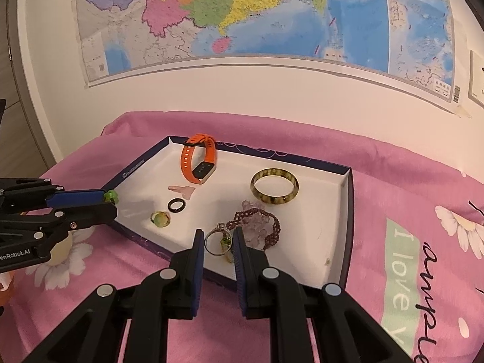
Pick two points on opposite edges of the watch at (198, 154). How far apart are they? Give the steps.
Real span: about 6.6 cm
Edge pixels: (197, 183), (199, 133)
Apparent span = sqrt((199 - 197)^2 + (183 - 133)^2) = 50 px
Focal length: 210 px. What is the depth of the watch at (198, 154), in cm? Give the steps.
Distance = focal length * real span / apparent span = 210 * 6.6 / 50 = 27.7 cm
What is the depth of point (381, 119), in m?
0.237
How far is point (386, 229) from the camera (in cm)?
17.3
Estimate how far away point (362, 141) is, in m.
0.264
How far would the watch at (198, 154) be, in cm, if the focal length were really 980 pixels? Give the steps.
Distance = focal length * real span / apparent span = 980 * 6.6 / 50 = 129.4 cm
